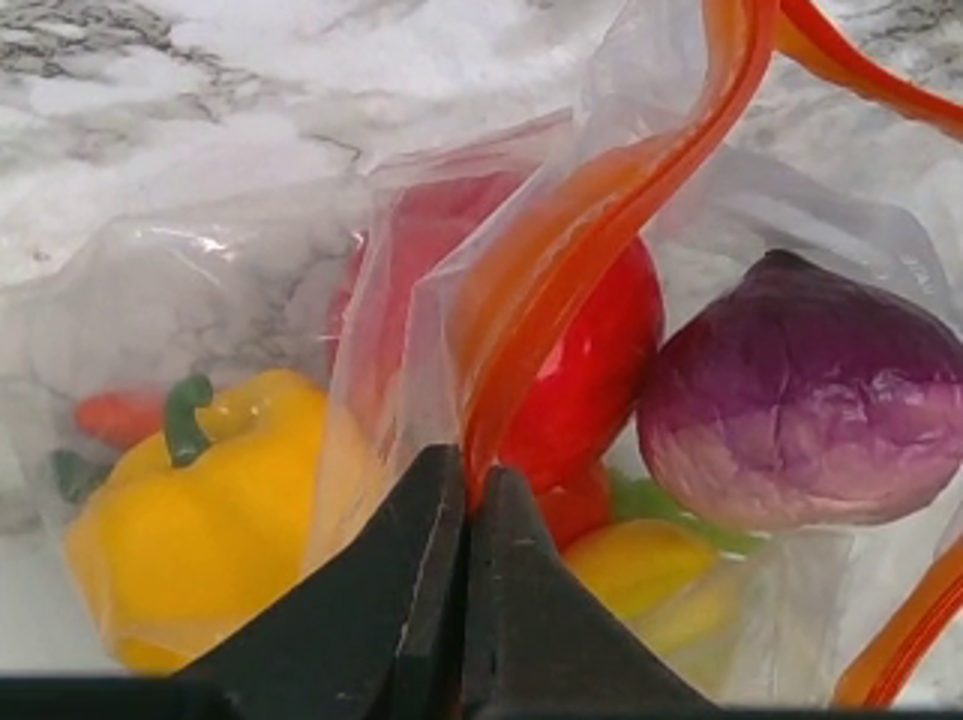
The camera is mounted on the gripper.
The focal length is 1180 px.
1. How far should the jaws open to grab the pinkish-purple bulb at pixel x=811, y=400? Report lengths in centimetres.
6.5
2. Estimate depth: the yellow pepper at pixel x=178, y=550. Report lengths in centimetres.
25.5
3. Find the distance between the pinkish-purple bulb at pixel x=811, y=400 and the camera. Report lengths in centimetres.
23.3
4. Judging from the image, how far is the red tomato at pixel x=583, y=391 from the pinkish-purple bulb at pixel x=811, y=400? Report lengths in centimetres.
4.6
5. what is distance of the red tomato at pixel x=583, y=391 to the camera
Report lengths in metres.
0.243
